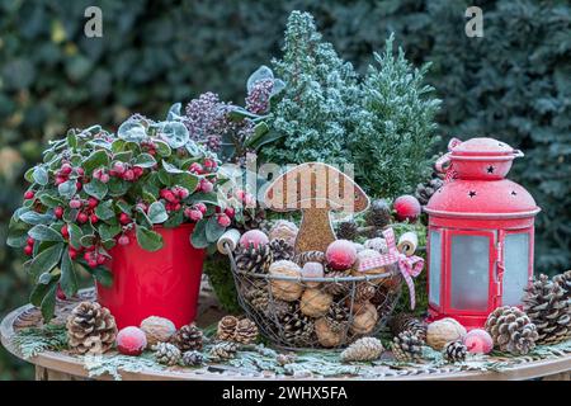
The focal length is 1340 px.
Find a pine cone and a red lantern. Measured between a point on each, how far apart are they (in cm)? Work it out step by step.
Pine cone: pixel (90, 329), depth: about 148.5 cm
Red lantern: pixel (477, 232), depth: about 150.7 cm
Offset across the image: about 44.6 cm
Depth offset = 150.7 - 148.5 = 2.2 cm
Distance = sqrt(offset across the image^2 + depth offset^2) = sqrt(44.6^2 + 2.2^2) = 44.7 cm
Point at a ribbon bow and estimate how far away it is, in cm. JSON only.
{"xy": [399, 259], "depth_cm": 148.1}
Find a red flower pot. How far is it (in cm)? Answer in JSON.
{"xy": [155, 279], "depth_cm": 153.4}
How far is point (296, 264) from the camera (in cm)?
148.3
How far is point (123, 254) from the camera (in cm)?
152.7
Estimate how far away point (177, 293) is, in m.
1.556
